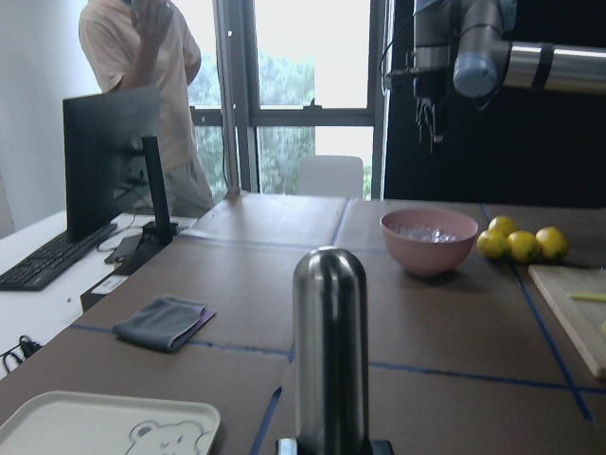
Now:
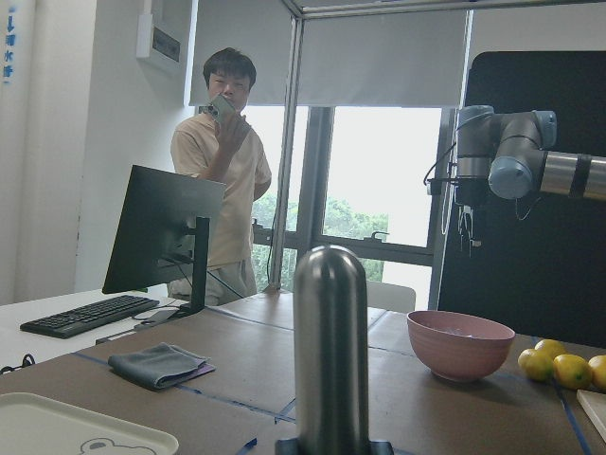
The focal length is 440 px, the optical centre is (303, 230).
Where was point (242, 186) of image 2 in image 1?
[173, 76]
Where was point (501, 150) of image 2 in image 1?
[464, 43]
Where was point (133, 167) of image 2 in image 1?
[64, 102]
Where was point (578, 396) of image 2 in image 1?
[529, 271]
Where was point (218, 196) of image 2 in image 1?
[155, 104]
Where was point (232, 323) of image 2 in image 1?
[210, 249]
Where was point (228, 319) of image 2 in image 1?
[204, 245]
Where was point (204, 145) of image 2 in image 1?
[121, 34]
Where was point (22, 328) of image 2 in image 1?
out of view
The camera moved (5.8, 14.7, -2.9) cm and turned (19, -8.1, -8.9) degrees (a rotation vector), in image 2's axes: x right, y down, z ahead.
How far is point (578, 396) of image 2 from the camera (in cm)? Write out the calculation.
In image 1: (529, 271)
Lens distortion: small
Corrected for the turn = (529, 271) rotated by (-19, 8.1, 8.9) degrees = (623, 490)
Parallax in y = 490 − 396 = 94 px
Pixels from centre = 490 − 230 = 260 px
Depth = (focal length × move down − pixels from centre × move ahead) ÷ parallax = (440 × 14.7 − 260 × (-2.9)) ÷ 94 = (6468 − (-754)) ÷ 94 = 7222 ÷ 94 = 76.8 cm
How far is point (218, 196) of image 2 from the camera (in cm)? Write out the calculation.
In image 1: (155, 104)
Lens distortion: small
Corrected for the turn = (155, 104) rotated by (-19, 8.1, 8.9) degrees = (235, 240)
Parallax in y = 240 − 196 = 44 px
Pixels from centre = 240 − 230 = 10 px
Depth = (focal length × move down − pixels from centre × move ahead) ÷ parallax = (440 × 14.7 − 10 × (-2.9)) ÷ 44 = (6468 − (-29)) ÷ 44 = 6497 ÷ 44 = 147.7 cm
